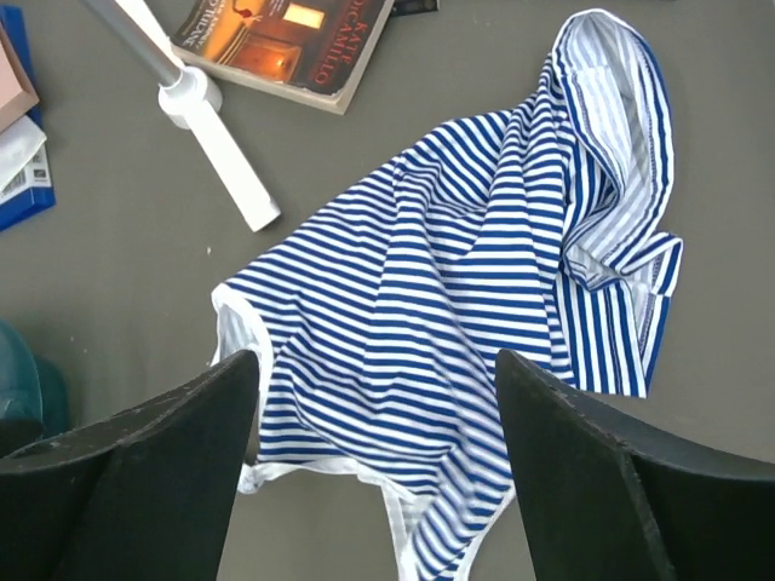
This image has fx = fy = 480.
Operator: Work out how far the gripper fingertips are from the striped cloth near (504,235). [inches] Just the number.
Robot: 8.9
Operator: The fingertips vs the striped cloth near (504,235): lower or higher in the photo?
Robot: lower
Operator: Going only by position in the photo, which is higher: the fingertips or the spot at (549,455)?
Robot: the fingertips
